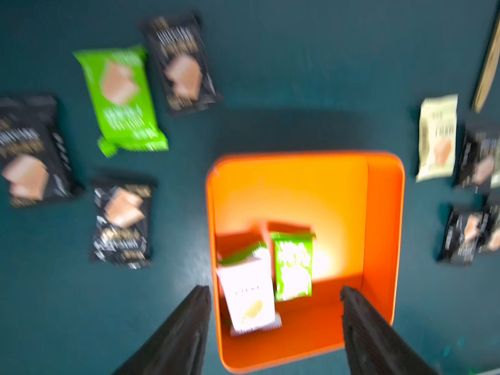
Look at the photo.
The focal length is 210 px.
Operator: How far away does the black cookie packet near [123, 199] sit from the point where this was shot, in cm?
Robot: 18.8 centimetres.
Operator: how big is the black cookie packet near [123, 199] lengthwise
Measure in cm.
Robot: 7.5 centimetres.
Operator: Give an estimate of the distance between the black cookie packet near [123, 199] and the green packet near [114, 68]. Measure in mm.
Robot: 104 millimetres.
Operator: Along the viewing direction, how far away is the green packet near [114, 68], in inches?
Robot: 6.9 inches.
